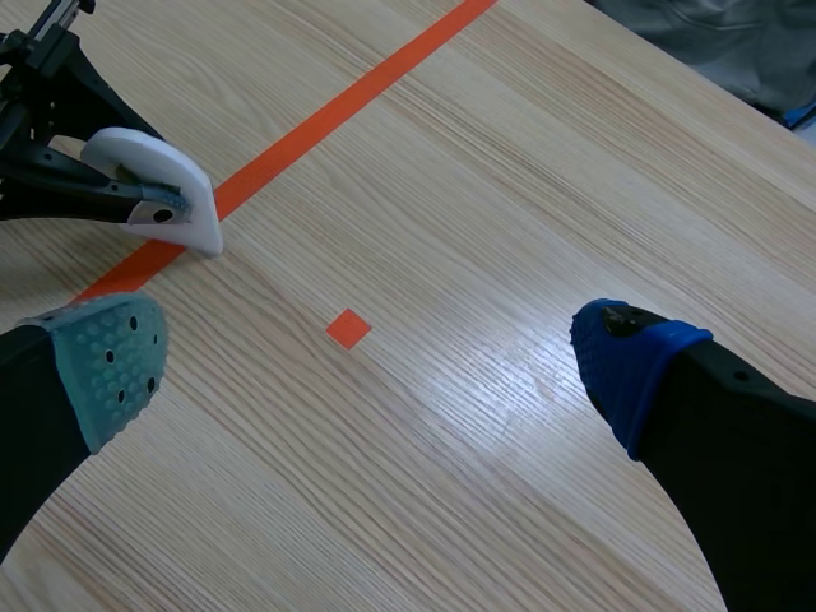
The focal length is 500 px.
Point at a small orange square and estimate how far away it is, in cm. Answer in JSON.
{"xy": [347, 328], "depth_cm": 30.5}
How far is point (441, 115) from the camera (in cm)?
38.7
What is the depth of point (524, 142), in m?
0.390
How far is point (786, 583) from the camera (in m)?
0.065
